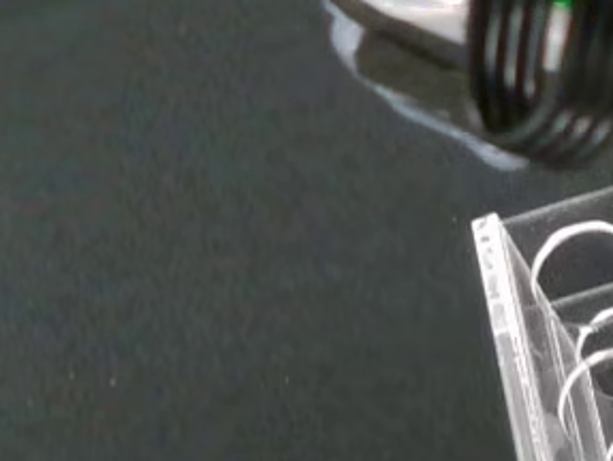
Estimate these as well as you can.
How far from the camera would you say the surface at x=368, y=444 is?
0.290 m
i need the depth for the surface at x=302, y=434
0.298 m
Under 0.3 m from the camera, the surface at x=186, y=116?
no
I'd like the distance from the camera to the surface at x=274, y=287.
0.320 m
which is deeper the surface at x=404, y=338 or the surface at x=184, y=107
the surface at x=184, y=107
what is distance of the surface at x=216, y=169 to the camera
0.343 m
